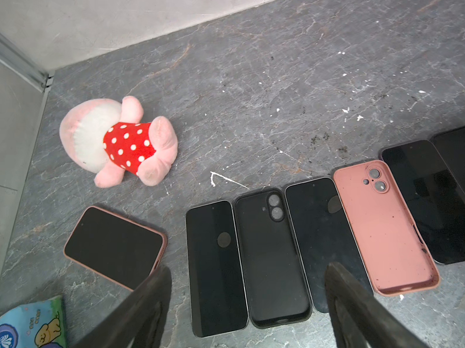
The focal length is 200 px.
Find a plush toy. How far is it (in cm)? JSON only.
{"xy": [112, 143], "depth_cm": 28.6}
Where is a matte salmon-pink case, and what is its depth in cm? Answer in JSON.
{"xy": [401, 267], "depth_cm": 23.4}
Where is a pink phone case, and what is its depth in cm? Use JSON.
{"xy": [165, 239], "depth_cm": 28.2}
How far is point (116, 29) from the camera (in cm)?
48.1
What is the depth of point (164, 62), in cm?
44.0
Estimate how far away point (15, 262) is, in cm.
30.5
